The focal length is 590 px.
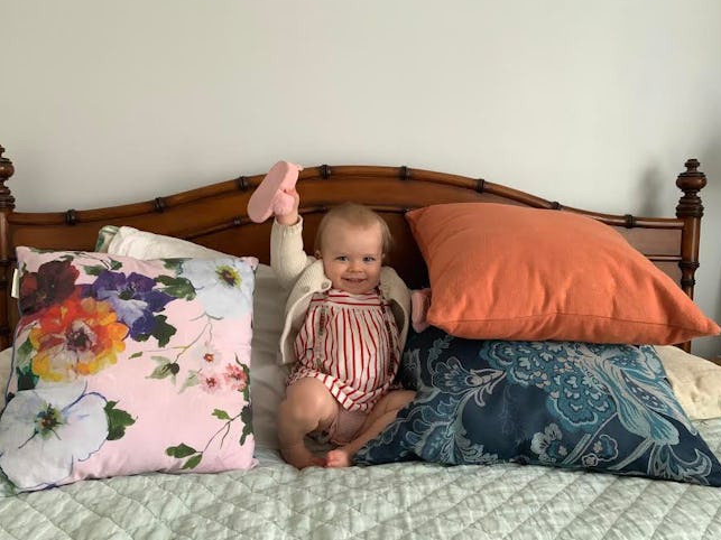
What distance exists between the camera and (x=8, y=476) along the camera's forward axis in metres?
0.87

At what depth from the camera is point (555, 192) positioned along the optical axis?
1719 millimetres

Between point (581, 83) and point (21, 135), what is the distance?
157 cm

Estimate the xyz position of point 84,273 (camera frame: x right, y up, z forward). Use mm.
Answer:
(-498, -7, 1054)

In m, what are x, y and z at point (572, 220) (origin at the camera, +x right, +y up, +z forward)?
(0.47, 0.11, 1.31)

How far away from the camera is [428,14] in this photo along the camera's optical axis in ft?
5.33

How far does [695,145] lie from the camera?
69.9 inches

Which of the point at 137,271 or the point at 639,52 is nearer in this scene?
the point at 137,271

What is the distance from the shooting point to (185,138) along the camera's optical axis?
160 centimetres

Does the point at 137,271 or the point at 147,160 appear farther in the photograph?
the point at 147,160

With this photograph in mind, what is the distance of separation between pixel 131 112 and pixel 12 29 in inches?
14.5

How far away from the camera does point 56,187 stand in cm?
160

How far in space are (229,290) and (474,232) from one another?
20.3 inches

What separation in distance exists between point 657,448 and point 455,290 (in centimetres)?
42

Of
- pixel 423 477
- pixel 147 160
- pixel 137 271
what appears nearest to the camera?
pixel 423 477

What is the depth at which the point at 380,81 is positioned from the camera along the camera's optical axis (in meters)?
1.63

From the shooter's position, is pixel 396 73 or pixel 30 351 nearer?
pixel 30 351

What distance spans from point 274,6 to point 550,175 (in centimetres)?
91

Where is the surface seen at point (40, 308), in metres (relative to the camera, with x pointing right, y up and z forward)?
(-0.56, -0.07, 1.02)

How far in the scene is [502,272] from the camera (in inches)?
43.8

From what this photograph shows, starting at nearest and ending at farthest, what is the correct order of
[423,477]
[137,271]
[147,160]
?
[423,477] < [137,271] < [147,160]

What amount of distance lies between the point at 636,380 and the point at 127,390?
34.9 inches

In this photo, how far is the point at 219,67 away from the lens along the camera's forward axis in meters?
1.58
